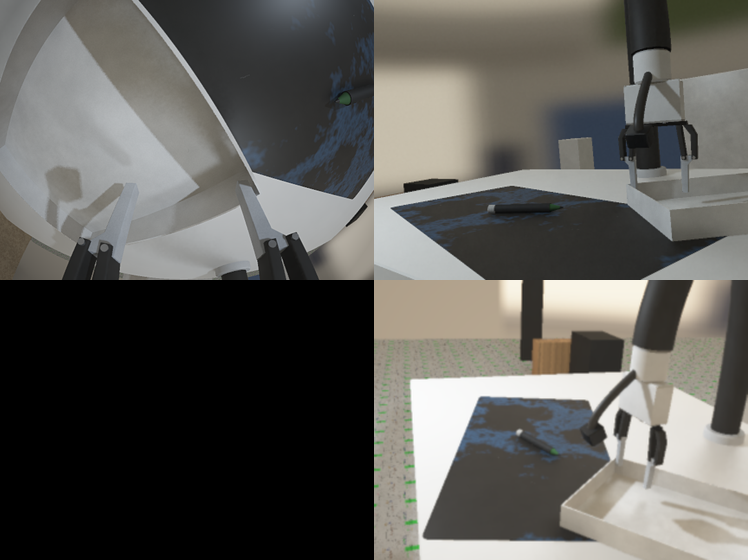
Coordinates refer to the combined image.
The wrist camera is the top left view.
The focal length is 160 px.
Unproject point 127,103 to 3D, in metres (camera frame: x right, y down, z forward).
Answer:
(-0.041, -0.025, 0.099)

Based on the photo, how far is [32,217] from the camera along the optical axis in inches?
7.89

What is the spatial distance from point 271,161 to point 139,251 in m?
0.256

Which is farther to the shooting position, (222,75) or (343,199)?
(343,199)

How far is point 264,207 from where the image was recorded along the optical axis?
0.540 ft

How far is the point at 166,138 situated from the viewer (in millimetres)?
112

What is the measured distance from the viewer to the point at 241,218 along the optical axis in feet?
0.565

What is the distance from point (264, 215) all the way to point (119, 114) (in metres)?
0.115

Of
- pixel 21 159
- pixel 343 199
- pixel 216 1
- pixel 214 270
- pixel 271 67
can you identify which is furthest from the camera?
pixel 214 270

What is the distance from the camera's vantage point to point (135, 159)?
12.0cm

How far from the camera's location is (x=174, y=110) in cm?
10.3

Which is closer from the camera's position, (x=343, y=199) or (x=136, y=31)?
(x=136, y=31)

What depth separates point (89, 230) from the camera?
182mm

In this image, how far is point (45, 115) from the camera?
97 millimetres

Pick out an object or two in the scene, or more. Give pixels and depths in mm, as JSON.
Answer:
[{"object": "marker", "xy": [353, 96], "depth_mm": 85}, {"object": "tray", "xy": [109, 119], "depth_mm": 103}]

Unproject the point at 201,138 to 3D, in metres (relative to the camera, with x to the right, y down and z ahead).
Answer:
(0.011, -0.001, 0.113)

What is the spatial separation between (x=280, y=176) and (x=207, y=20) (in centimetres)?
15.7

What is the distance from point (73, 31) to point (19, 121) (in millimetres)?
119
